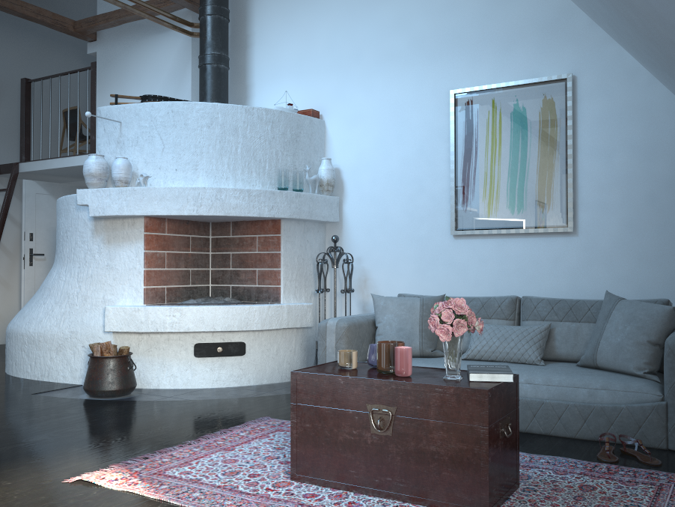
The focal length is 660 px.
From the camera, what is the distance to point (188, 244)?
5.77 m

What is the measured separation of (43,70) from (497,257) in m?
6.90

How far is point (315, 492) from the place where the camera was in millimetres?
2824

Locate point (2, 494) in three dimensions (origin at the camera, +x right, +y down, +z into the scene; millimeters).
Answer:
(-1409, 1014, 2820)

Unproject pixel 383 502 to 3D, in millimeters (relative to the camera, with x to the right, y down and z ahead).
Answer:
(187, 1012, 2691)

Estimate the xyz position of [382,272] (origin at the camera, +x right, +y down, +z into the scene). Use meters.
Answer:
(0.39, 0.17, 5.75)

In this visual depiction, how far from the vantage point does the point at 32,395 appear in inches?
197

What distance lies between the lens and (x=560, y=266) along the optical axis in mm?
4977

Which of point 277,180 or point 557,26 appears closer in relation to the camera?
point 557,26

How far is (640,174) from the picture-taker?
470 centimetres

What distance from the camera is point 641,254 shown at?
469 cm

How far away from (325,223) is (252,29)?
83.2 inches

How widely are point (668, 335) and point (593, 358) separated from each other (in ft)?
1.43

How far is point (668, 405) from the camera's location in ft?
11.3

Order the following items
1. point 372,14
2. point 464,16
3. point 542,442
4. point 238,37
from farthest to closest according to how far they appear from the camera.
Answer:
point 238,37 → point 372,14 → point 464,16 → point 542,442

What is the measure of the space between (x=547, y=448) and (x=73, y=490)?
233cm

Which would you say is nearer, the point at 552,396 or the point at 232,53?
the point at 552,396

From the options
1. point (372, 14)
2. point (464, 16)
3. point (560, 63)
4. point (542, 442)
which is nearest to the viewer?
point (542, 442)

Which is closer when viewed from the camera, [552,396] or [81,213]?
[552,396]

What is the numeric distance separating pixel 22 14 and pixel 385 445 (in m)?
6.09

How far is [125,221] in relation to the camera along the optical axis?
543 cm

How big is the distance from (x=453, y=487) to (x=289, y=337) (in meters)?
3.19

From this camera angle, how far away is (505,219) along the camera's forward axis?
516cm
